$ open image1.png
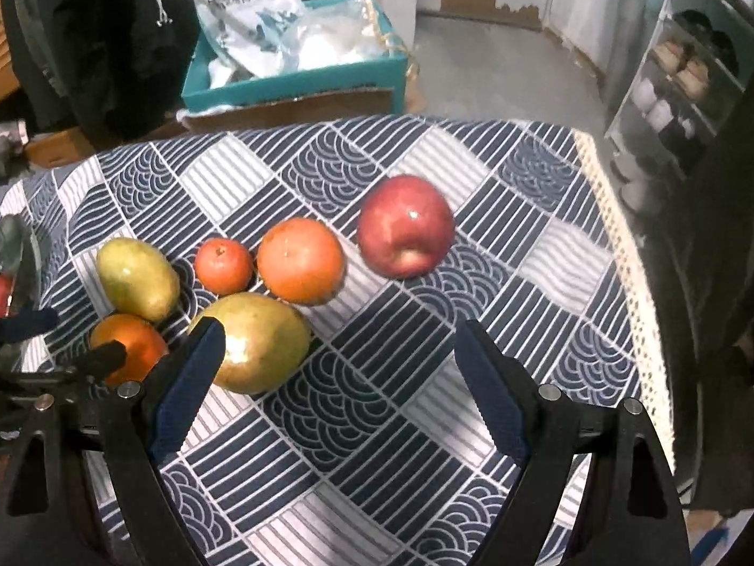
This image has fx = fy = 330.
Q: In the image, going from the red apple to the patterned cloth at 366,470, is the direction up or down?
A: Down.
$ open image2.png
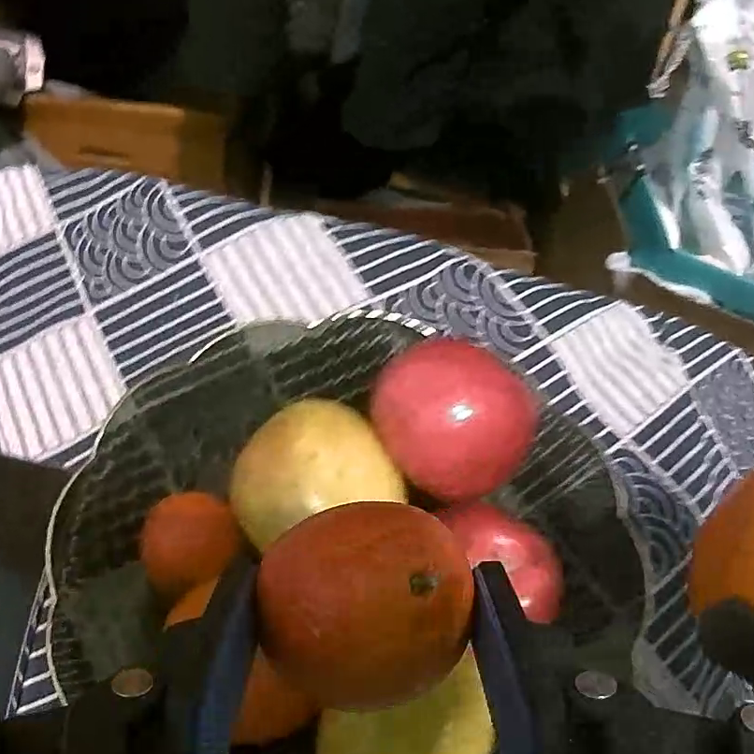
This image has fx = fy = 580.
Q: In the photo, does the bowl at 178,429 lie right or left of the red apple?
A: Left.
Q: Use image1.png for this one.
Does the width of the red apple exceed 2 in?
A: Yes.
